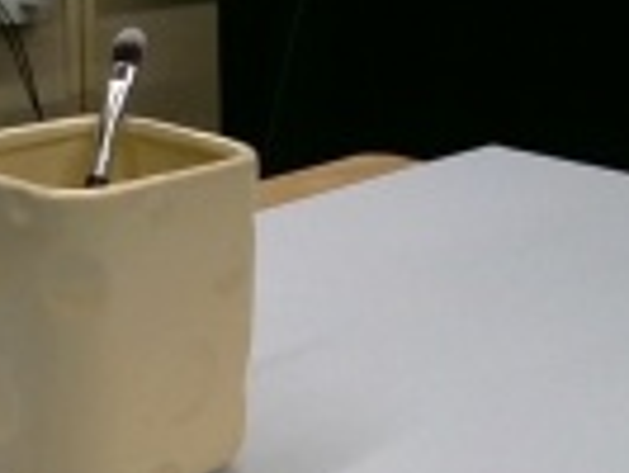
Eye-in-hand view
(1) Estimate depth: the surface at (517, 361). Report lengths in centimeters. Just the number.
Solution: 44.9
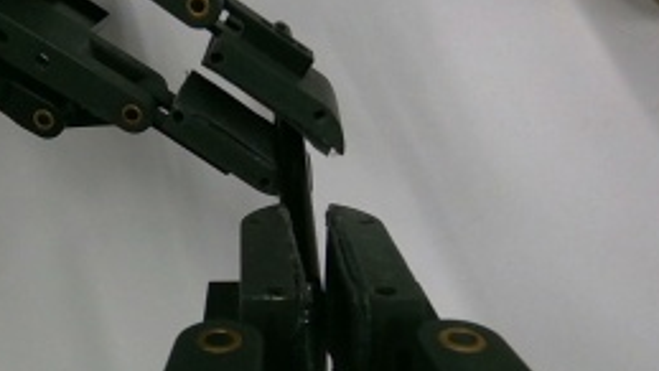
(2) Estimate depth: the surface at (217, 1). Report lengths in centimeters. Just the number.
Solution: 12.3
